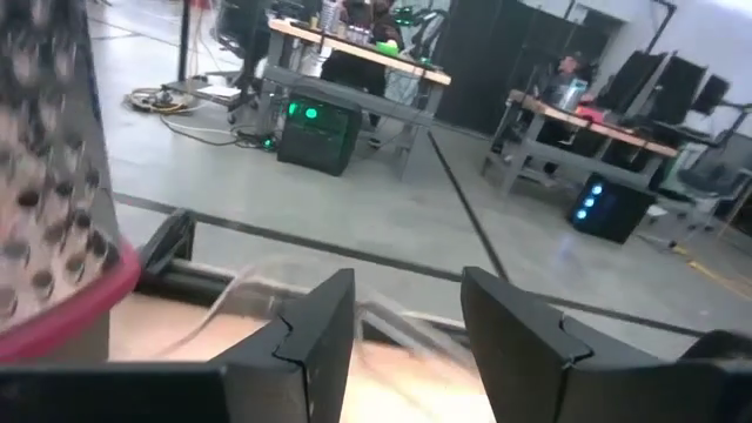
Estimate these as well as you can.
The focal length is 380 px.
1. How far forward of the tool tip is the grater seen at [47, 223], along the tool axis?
1.4 inches
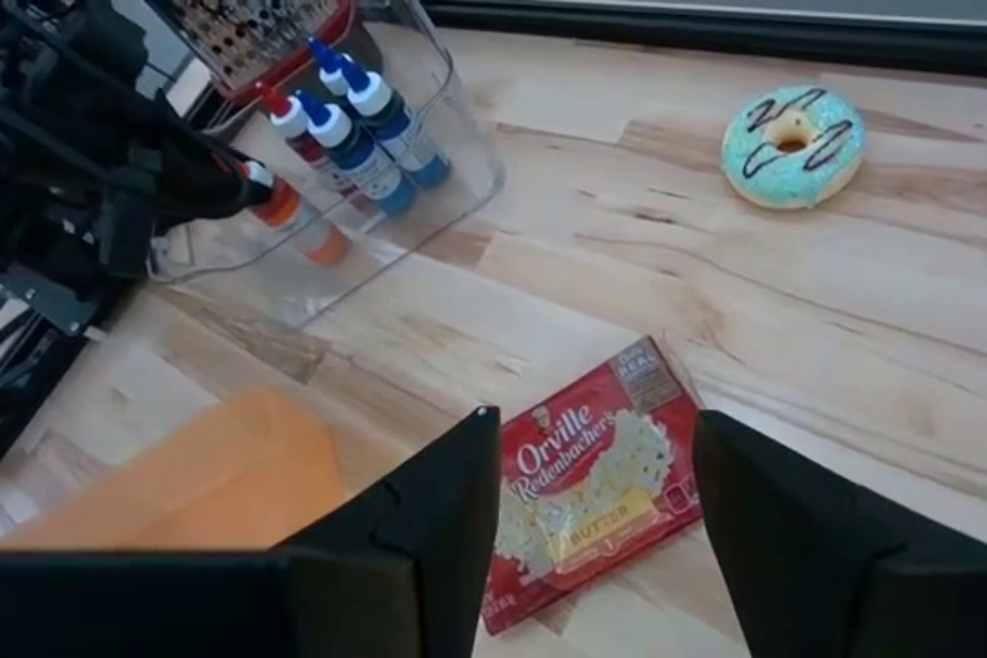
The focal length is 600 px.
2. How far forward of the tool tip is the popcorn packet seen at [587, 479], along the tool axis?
7.5 inches
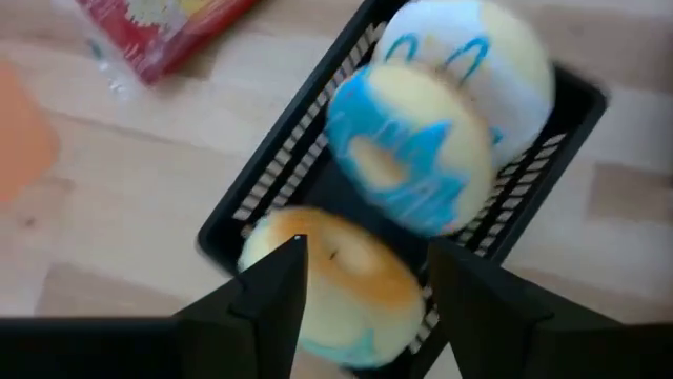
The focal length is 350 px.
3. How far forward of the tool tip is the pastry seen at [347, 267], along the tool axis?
0.9 inches
